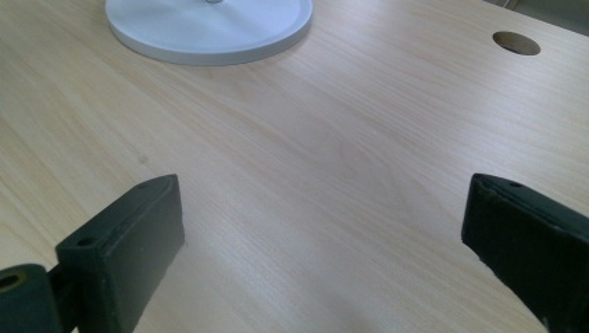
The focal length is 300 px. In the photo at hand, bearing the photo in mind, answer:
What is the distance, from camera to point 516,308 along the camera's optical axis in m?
0.154

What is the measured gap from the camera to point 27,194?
171mm

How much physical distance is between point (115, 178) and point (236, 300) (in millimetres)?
106

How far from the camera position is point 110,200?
0.569ft

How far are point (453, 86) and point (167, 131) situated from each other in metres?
0.243

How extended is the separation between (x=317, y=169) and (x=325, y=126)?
41 millimetres

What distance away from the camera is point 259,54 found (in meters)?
0.266

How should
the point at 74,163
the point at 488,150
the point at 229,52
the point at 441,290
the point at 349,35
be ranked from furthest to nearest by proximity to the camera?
the point at 349,35, the point at 229,52, the point at 488,150, the point at 74,163, the point at 441,290

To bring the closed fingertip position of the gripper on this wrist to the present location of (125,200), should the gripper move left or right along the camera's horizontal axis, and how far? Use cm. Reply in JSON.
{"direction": "left", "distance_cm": 5.2}

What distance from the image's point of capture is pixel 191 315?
14.1 cm

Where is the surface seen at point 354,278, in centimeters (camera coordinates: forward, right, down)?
(15.7, 3.2, 5.9)

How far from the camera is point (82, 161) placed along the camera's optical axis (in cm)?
18.8

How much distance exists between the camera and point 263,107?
0.232m

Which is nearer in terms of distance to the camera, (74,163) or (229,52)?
(74,163)

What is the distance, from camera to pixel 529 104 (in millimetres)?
262

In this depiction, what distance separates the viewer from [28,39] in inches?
10.40

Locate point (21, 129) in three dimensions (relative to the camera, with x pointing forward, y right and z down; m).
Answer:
(0.200, -0.182, -0.024)

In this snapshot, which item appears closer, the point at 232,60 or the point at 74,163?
the point at 74,163

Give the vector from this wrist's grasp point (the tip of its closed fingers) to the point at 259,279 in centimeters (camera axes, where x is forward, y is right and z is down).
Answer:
(4.1, -2.7, 5.1)

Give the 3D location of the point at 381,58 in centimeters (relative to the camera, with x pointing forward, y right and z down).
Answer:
(28.7, 8.3, -10.2)

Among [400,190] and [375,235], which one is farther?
[400,190]

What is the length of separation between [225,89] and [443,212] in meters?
0.181

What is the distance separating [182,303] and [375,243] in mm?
105

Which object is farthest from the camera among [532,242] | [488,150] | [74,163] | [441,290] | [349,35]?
[349,35]

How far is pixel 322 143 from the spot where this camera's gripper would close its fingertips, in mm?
105

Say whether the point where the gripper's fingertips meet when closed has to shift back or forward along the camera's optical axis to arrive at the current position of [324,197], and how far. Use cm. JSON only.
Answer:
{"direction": "forward", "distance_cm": 7.4}
